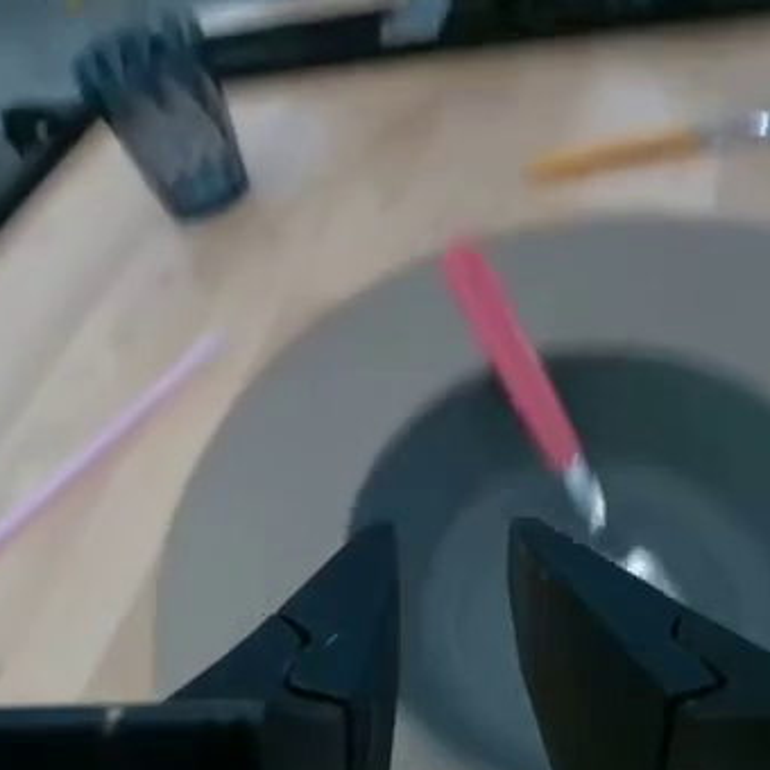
Query: Where should a robot be, right or left of the handle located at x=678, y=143, to pull it away from the side edge of the picture it's nearest?
a: left
b: right
Result: a
Query: In a 1x2 grid whose cells are indexed by increasing x, which cell contains the handle, column 1 or column 0?
a: column 1
b: column 0
Result: a
